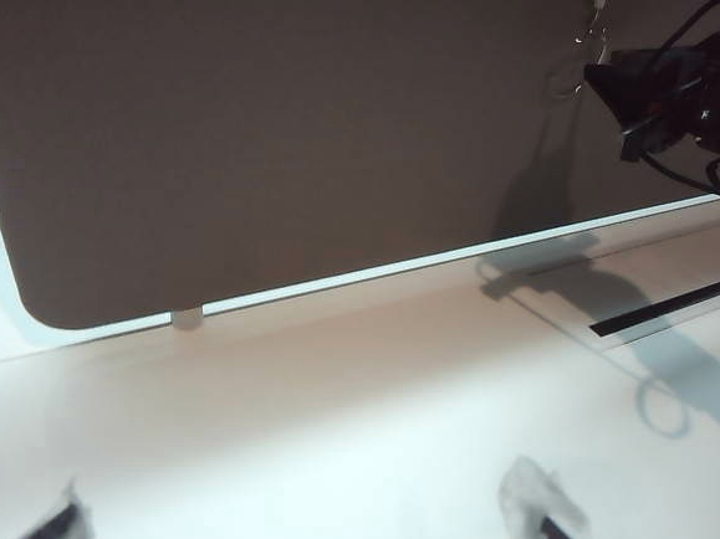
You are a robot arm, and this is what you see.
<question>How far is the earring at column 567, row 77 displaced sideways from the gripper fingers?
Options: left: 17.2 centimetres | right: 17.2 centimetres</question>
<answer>right: 17.2 centimetres</answer>
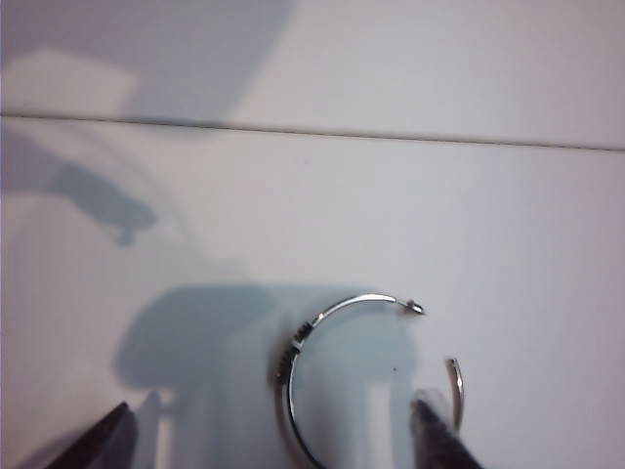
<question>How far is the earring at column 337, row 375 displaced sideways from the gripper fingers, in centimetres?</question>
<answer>right: 1.4 centimetres</answer>
